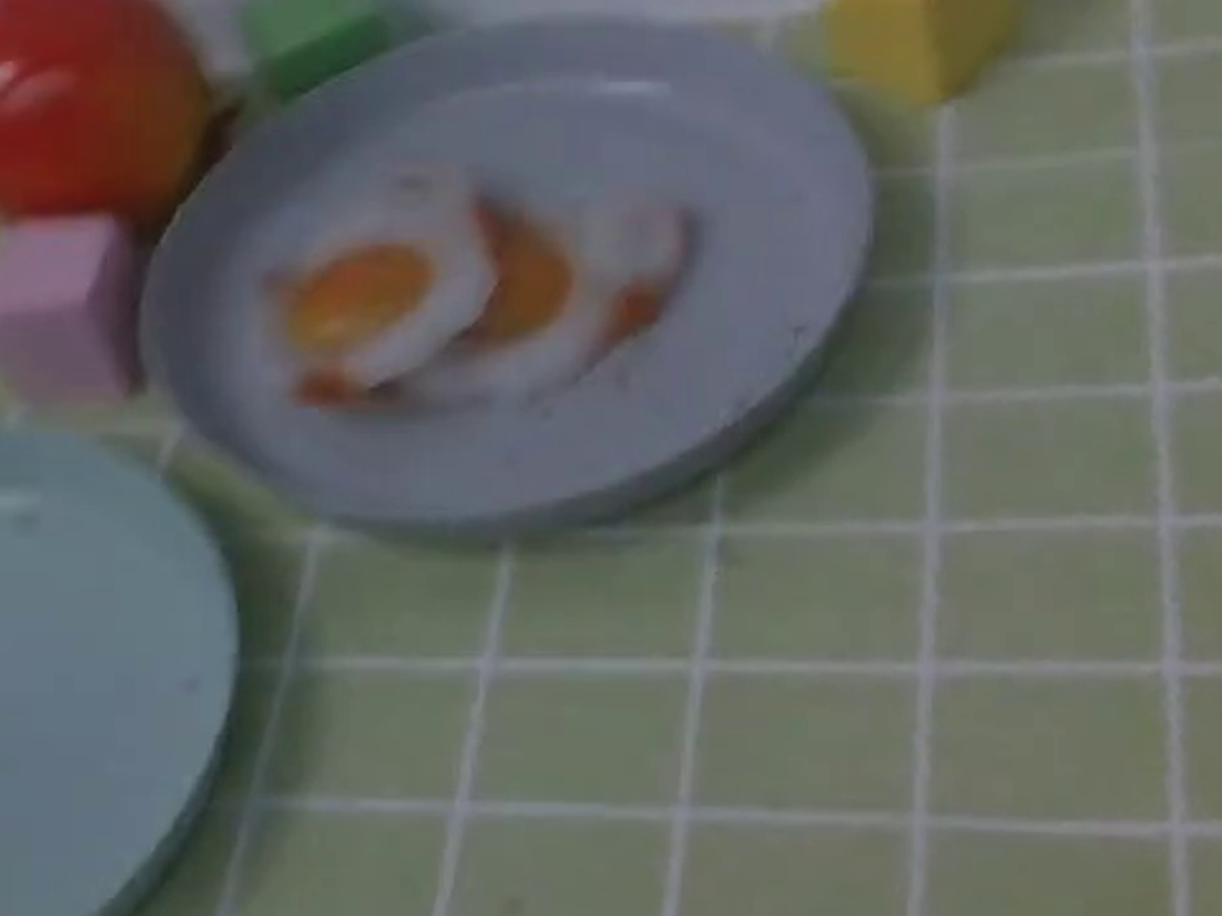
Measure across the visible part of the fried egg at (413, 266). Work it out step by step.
True size: about 6.3 cm
Edge pixels: (296, 365), (480, 211)
Size in the image = sqrt((480 - 296)^2 + (365 - 211)^2) = 240 px
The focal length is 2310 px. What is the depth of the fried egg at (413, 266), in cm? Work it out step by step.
Depth = focal length * true size / size in the image = 2310 * 6.3 / 240 = 60.6 cm
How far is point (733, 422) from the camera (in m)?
0.526
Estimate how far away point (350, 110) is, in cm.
64.7
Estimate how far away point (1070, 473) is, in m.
0.514
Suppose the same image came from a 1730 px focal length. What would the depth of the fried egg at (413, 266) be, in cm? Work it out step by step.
Depth = focal length * true size / size in the image = 1730 * 6.3 / 240 = 45.4 cm
